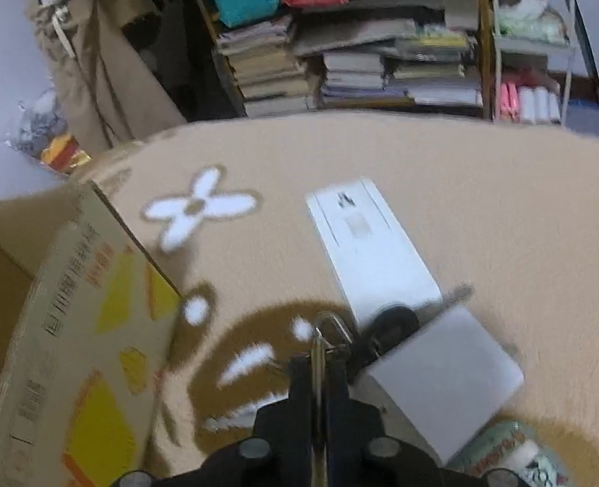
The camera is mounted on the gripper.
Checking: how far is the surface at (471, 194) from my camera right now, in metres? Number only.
0.241

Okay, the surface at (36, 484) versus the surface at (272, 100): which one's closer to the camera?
surface at (36, 484)

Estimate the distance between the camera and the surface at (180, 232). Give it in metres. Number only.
0.287

